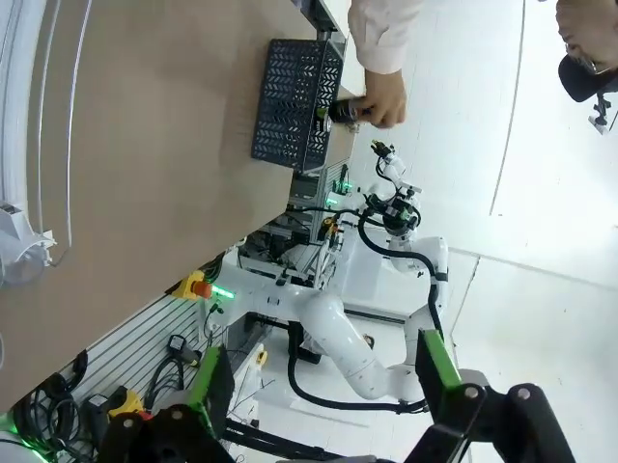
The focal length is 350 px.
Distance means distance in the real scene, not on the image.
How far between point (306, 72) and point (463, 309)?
4454 mm

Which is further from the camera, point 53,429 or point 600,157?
point 600,157

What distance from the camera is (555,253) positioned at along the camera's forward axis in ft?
12.45

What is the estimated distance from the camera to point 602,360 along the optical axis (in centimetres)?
394.3

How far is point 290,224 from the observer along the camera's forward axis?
2.83 meters

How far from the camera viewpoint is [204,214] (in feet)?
2.04

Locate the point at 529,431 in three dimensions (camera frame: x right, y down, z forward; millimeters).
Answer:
(65, 58, 78)

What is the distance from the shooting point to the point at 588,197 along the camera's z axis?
3.45 meters

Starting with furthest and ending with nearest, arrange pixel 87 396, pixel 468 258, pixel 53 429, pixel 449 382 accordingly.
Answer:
pixel 468 258, pixel 87 396, pixel 53 429, pixel 449 382

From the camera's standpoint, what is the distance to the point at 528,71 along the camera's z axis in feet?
10.60

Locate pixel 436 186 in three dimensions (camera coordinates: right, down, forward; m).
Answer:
(1.505, -0.605, 3.984)

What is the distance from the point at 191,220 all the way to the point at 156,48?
29.9 centimetres

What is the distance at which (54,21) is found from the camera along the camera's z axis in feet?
0.69

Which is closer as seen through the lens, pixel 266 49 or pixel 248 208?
pixel 266 49

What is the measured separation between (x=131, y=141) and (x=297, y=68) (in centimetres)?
42.1

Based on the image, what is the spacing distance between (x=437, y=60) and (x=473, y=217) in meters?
1.93

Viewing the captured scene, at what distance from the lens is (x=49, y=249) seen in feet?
0.96

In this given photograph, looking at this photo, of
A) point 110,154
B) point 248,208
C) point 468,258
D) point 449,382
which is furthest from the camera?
point 468,258

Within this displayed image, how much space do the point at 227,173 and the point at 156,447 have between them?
2.021 feet

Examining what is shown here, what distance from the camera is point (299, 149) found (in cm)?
72.1

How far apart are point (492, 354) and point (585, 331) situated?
161.6 centimetres

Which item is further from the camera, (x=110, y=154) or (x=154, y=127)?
(x=154, y=127)

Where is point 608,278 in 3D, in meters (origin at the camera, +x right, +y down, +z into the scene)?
(4.215, 0.582, 3.648)
